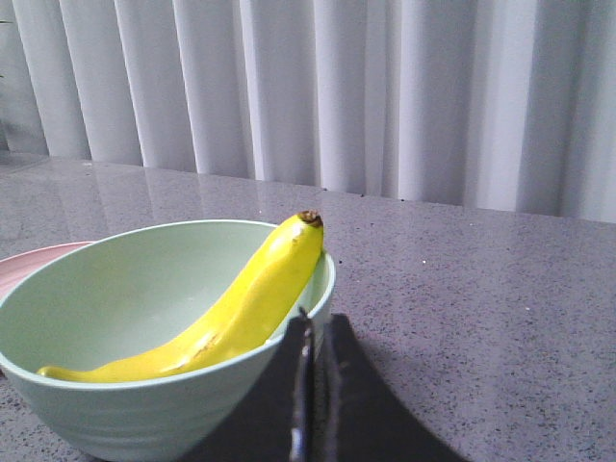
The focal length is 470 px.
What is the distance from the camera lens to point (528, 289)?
1.469 feet

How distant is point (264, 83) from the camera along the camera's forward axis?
29.67 inches

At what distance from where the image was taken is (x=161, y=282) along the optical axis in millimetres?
364

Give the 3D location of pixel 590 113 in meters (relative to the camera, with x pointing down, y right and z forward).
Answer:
(-0.130, 0.335, 0.572)

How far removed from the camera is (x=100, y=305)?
34.0 cm

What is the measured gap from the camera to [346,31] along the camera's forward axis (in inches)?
25.99

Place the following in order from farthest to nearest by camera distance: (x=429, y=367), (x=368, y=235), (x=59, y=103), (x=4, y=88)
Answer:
(x=4, y=88) > (x=59, y=103) > (x=368, y=235) > (x=429, y=367)

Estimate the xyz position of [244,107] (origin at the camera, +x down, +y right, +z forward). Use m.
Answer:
(-0.194, -0.114, 0.804)

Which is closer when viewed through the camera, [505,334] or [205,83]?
[505,334]

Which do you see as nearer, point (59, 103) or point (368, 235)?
point (368, 235)

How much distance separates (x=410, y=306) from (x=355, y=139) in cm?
36.0

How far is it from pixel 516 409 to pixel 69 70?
101.2 centimetres

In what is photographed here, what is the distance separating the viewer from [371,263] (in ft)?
1.686

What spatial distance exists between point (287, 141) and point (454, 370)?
525mm

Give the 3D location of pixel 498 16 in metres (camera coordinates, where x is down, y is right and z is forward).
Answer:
(-0.245, 0.224, 0.571)

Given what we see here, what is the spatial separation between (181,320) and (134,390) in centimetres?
16.9

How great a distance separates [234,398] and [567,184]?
56.2 cm

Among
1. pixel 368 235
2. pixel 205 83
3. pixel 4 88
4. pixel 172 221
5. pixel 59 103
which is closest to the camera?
pixel 368 235

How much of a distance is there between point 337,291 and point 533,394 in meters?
0.194

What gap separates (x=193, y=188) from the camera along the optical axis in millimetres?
818

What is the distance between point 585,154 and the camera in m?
0.592

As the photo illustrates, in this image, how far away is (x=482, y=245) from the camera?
54.3 centimetres

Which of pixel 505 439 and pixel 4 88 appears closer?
pixel 505 439
